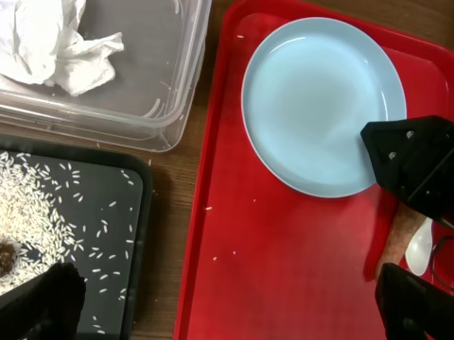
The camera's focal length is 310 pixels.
(1) What distance is the black tray located at (98, 163) from the robot's fingertips, in centimeters? Round it. Tell me briefly.
Solution: The black tray located at (98, 163) is 22 centimetres away.
(2) Is the target, the red tray located at (285, 246), left or right of where the fingers are? Tell me briefly.
Solution: Right.
(3) To reach the bowl located at (323, 85), how far do I go left or right, up or down, forward or back, in centimeters? Round it. Tell me briefly.
Solution: About 10 centimetres right, 1 centimetre up and 26 centimetres forward.
